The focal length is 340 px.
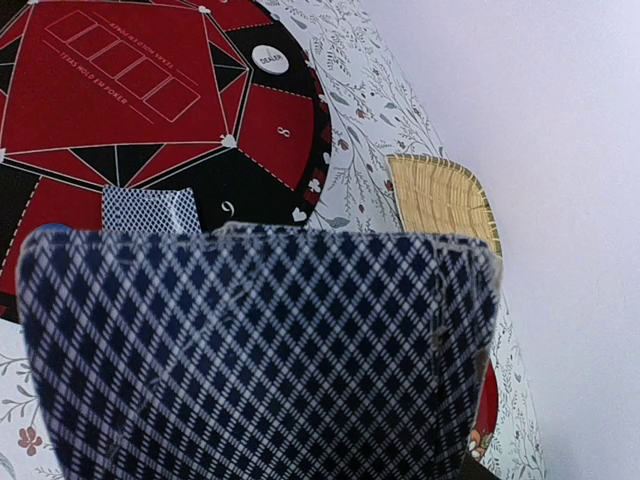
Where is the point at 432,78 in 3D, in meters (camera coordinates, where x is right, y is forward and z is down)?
(0.187, 0.512, -0.269)

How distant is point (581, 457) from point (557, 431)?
0.238 feet

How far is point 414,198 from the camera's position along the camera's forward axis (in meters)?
0.39

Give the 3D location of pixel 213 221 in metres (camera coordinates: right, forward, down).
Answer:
(-0.085, 0.259, -0.013)

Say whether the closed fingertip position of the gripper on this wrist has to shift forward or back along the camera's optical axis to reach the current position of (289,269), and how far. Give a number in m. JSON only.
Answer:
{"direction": "back", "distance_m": 0.045}

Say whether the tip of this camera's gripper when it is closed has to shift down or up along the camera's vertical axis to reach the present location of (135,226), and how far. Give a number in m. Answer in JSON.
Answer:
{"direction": "up", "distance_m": 0.060}

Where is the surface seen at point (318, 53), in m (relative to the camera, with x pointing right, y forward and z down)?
(-0.005, 0.425, -0.255)

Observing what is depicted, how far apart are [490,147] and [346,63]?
24.9 cm

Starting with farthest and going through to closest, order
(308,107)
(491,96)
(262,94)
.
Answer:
1. (491,96)
2. (308,107)
3. (262,94)

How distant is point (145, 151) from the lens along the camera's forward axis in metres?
0.24

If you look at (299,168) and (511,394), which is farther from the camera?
(511,394)

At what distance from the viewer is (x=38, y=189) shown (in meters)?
0.18

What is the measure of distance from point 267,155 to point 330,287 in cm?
28.0

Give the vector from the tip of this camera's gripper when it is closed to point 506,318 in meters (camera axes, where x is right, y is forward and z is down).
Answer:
(0.284, 0.371, 0.072)

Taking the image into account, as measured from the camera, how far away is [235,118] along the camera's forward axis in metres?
0.30

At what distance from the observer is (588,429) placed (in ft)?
1.20

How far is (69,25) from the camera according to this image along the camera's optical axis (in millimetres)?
228

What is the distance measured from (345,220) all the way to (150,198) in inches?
7.38

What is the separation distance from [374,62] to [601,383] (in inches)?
24.39

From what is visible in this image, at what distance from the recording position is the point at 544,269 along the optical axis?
0.42 metres

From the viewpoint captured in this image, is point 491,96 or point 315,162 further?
point 491,96

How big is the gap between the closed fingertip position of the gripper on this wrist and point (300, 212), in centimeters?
23.1

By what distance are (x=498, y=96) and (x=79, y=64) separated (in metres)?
0.53

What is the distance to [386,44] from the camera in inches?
22.07

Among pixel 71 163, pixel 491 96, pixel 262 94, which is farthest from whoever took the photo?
pixel 491 96

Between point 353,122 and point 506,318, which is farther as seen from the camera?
point 506,318

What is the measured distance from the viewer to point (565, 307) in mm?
401
